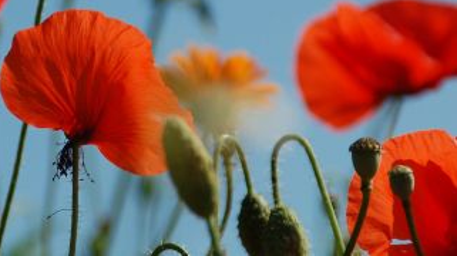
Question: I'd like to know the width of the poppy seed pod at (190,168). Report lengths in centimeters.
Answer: 1.2cm

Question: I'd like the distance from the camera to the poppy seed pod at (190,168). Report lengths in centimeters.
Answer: 51.7cm

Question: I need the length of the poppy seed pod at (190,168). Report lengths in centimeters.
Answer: 2.9cm

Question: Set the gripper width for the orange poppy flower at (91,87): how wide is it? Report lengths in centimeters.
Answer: 5.7cm

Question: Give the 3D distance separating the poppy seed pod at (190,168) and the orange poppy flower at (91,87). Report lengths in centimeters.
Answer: 9.6cm

